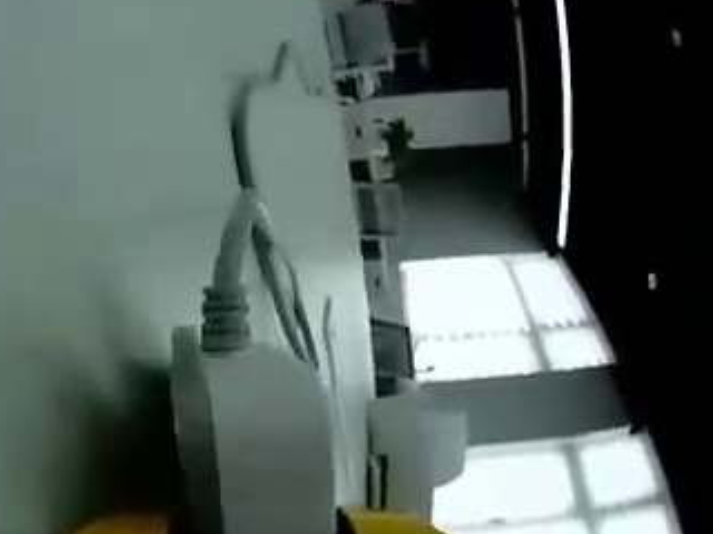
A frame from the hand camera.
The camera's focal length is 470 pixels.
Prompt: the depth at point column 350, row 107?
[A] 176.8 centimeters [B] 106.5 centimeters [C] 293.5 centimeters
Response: [C] 293.5 centimeters

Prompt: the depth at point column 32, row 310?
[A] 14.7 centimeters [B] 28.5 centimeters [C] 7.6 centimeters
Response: [C] 7.6 centimeters

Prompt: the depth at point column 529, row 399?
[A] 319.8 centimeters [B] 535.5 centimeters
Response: [A] 319.8 centimeters

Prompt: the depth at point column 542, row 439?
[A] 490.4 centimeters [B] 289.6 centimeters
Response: [B] 289.6 centimeters

